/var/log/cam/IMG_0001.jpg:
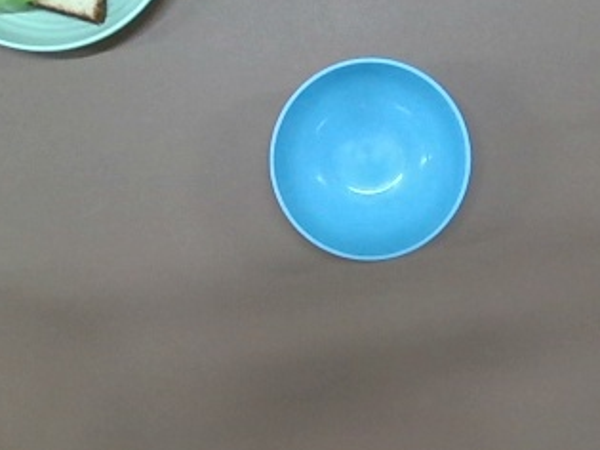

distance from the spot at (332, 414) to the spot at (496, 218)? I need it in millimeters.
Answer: 203
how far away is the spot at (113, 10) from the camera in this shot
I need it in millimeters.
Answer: 532
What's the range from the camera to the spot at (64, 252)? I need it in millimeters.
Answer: 578
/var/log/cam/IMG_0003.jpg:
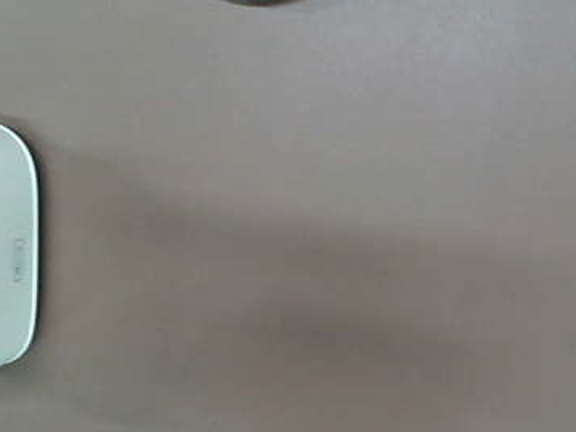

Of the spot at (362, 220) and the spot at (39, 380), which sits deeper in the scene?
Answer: spot at (39, 380)
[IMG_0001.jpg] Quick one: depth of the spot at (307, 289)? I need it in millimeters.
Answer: 571
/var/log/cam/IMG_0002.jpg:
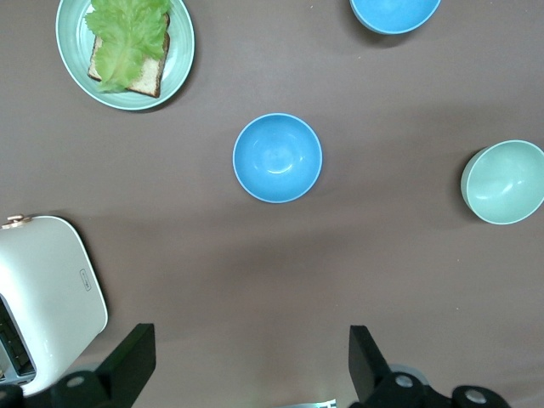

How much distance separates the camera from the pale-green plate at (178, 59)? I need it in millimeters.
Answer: 505
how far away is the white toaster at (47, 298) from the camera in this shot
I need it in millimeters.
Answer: 465
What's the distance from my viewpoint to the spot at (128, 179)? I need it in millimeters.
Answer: 553
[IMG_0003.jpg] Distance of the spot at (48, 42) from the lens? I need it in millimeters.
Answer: 584
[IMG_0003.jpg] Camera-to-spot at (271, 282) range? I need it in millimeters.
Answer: 585
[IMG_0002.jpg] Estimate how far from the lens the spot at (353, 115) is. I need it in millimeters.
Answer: 538
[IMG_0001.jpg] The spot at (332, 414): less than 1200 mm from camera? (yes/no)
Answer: Yes.
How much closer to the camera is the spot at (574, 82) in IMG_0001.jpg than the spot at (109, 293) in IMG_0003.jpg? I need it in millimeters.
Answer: 86
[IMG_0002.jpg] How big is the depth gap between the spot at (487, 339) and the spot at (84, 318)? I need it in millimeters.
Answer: 103
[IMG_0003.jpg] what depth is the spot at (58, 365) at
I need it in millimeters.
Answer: 642
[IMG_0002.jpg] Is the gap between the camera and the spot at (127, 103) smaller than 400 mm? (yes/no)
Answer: No.
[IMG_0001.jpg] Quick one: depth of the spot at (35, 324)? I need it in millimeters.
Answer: 589
